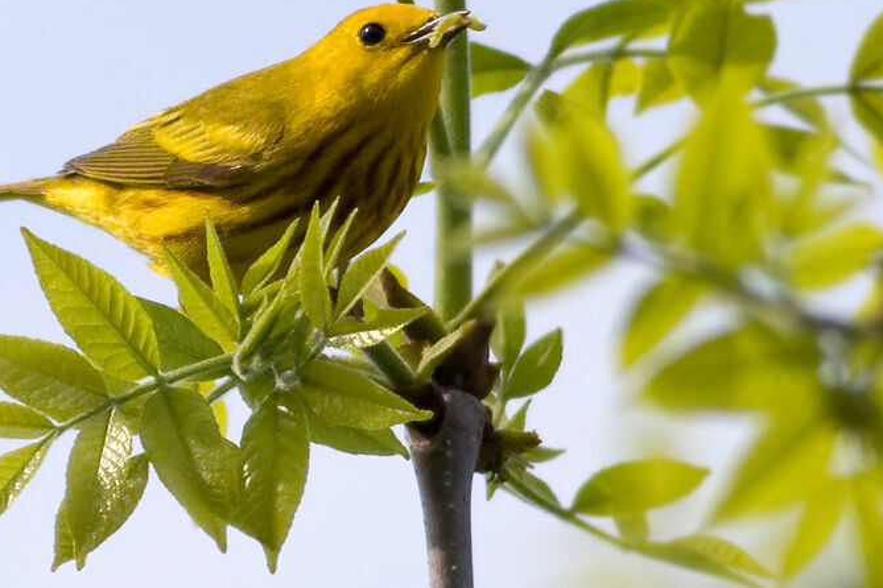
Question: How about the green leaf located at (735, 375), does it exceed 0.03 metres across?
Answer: no

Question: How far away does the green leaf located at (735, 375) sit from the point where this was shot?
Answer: 0.44 metres

